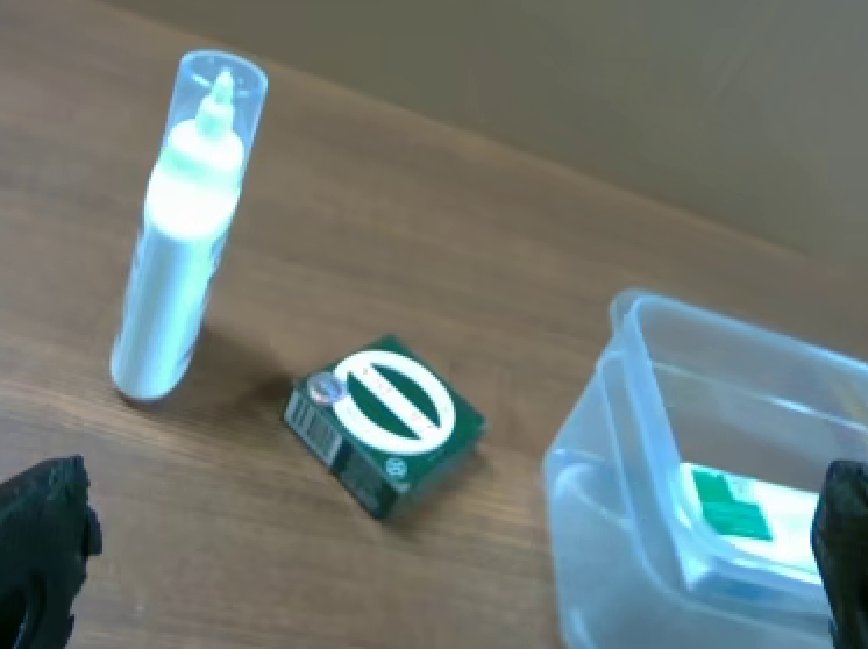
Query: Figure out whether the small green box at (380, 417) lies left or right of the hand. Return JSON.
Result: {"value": "left"}
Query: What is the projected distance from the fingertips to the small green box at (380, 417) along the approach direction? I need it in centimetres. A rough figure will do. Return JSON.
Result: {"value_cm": 17}
